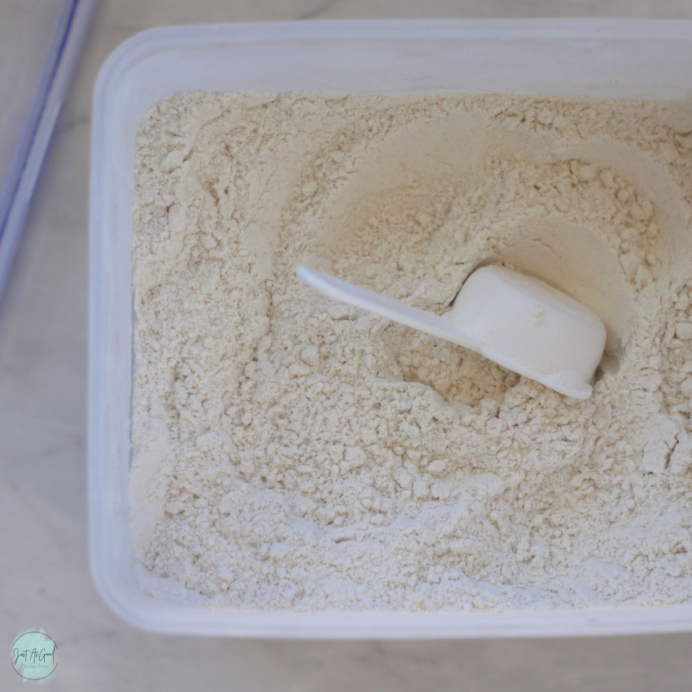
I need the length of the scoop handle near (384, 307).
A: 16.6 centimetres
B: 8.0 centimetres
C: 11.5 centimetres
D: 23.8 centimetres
B
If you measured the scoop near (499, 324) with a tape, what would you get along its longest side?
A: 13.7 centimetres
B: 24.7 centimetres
A
